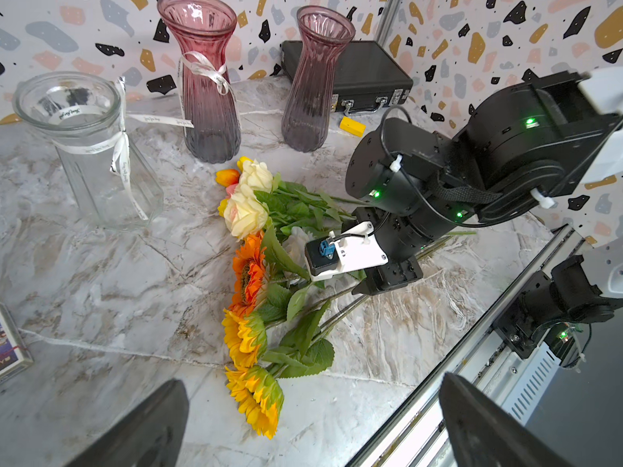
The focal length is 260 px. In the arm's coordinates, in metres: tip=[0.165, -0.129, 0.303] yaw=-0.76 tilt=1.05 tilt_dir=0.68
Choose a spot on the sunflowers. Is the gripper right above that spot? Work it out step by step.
Sunflowers: pixel (248, 277)
Going straight down, the gripper lands at: (266, 412)
Error right in the image ≈ -0.037 m
Error up in the image ≈ 0.139 m
Image right, in the arm's axes = (cos(yaw), sin(yaw)) = (cos(-0.76), sin(-0.76)) = (0.725, -0.689)
Image up, in the arm's axes = (-sin(yaw), cos(yaw)) = (0.689, 0.725)
Move = error right · image right + error up · image up = -0.037 · (0.725, -0.689) + 0.139 · (0.689, 0.725) = (0.069, 0.126) m
Target = tip + move = (0.165, -0.129) + (0.069, 0.126) = (0.234, -0.003) m
Length of the move = √(0.069² + 0.126²) = 0.144 m
Lined up (within 0.02 m)? 0.144 ≥ 0.02, so no
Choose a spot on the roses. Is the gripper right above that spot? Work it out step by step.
Roses: pixel (246, 212)
Going straight down, the gripper lands at: (266, 412)
Error right in the image ≈ -0.052 m
Error up in the image ≈ 0.227 m
Image right, in the arm's axes = (cos(yaw), sin(yaw)) = (cos(-0.76), sin(-0.76)) = (0.725, -0.689)
Image up, in the arm's axes = (-sin(yaw), cos(yaw)) = (0.689, 0.725)
Move = error right · image right + error up · image up = -0.052 · (0.725, -0.689) + 0.227 · (0.689, 0.725) = (0.119, 0.200) m
Target = tip + move = (0.165, -0.129) + (0.119, 0.200) = (0.284, 0.071) m
Length of the move = √(0.119² + 0.200²) = 0.233 m
Lined up (within 0.02 m)? 0.233 ≥ 0.02, so no
